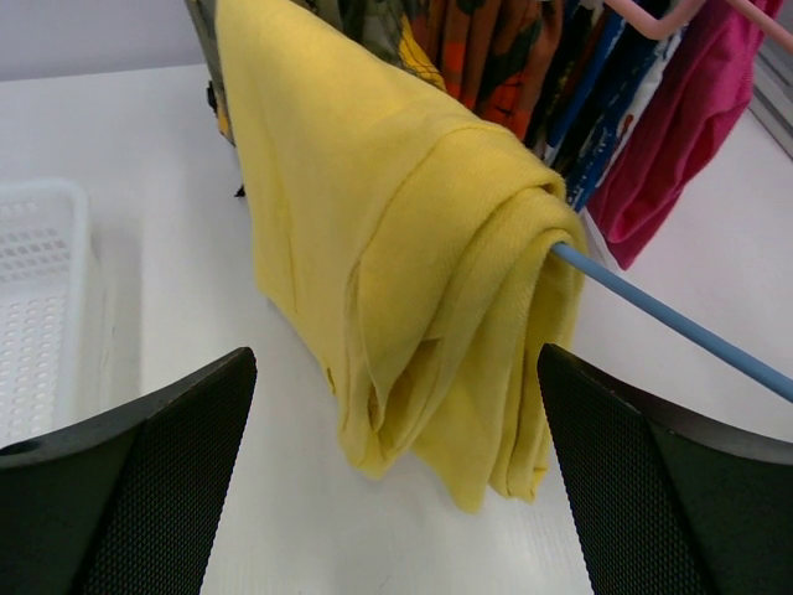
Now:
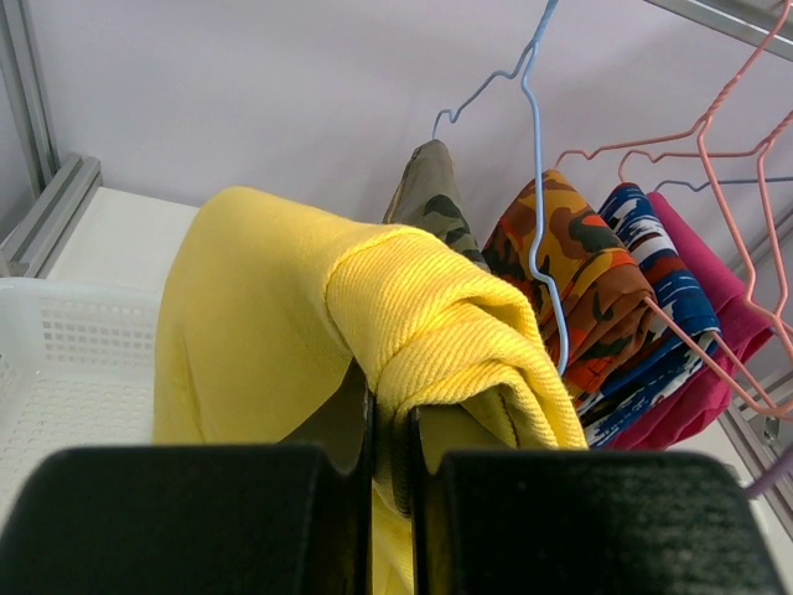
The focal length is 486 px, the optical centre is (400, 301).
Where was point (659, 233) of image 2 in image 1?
out of view
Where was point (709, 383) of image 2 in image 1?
[711, 71]
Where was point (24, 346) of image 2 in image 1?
out of view
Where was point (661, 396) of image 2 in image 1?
[629, 116]
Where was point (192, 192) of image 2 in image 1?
[33, 60]
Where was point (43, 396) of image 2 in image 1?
out of view
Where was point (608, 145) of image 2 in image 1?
out of view
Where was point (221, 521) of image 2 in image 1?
on the gripper
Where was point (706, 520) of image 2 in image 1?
on the gripper
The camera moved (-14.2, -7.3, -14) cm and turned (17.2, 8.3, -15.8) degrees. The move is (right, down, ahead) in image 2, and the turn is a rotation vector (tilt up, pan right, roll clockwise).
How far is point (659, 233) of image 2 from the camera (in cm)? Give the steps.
Match in image 1: out of view, so can't triangulate
Depth by eye ≈ 49.8 cm
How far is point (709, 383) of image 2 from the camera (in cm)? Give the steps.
Match in image 1: (711, 71)
Lens distortion: small
Without the rotation = (711, 71) rotated by (-17.2, -8.3, 15.8) degrees = (629, 310)
Disparity in x = 629 - 709 = -80 px
Pixels from centre = 629 - 400 = 229 px
Depth = (focal length · move right - pixels from centre · move ahead) / disparity = (486 · (-14.2) - 229 · (-14)) / (-80) = (-6901.2 - (-3206)) / (-80) = -3695.2 / (-80) = 46.2 cm
